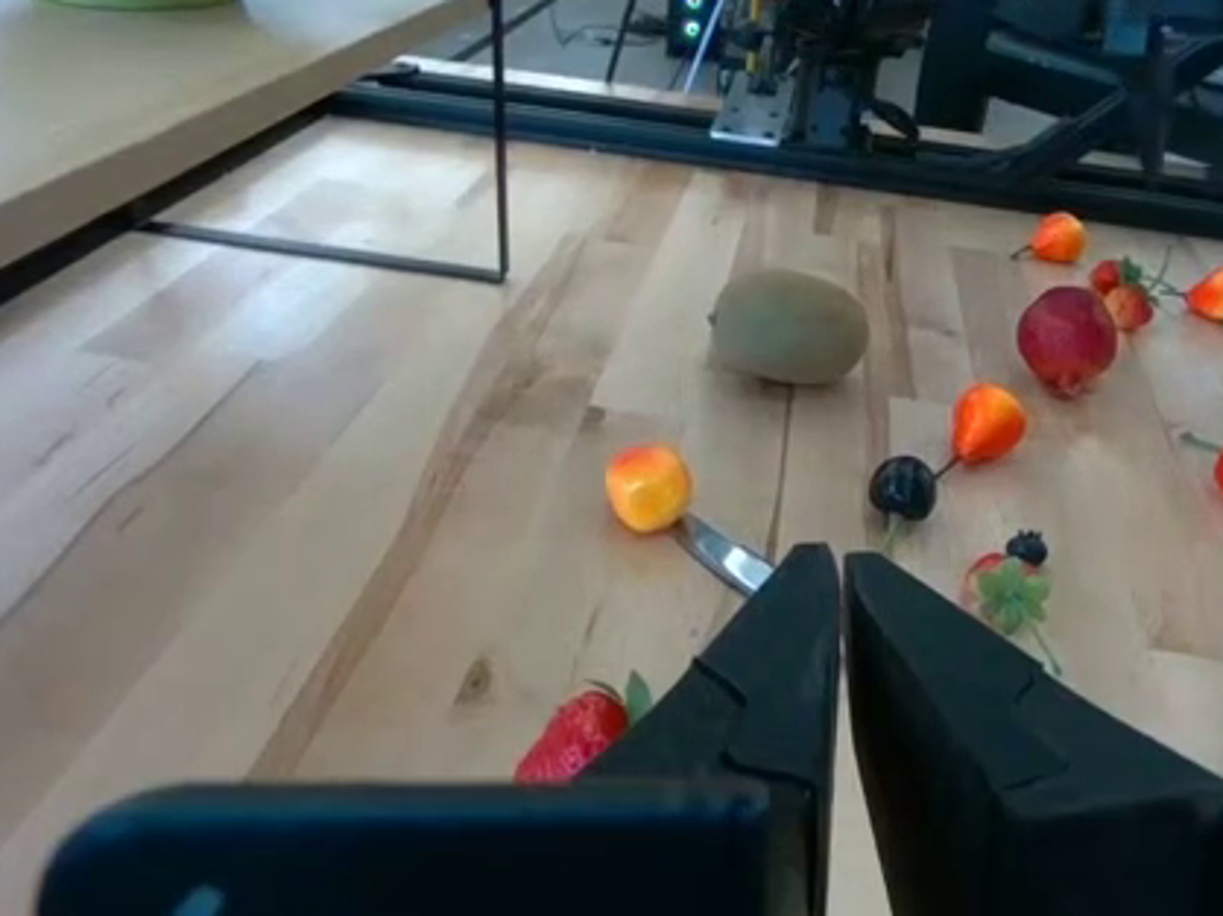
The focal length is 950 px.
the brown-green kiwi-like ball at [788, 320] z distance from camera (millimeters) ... 422
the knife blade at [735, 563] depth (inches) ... 13.1
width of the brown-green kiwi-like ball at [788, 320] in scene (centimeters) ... 5.0
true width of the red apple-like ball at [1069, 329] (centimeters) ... 4.5
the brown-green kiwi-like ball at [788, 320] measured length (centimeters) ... 7.1
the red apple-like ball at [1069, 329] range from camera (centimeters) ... 44.9
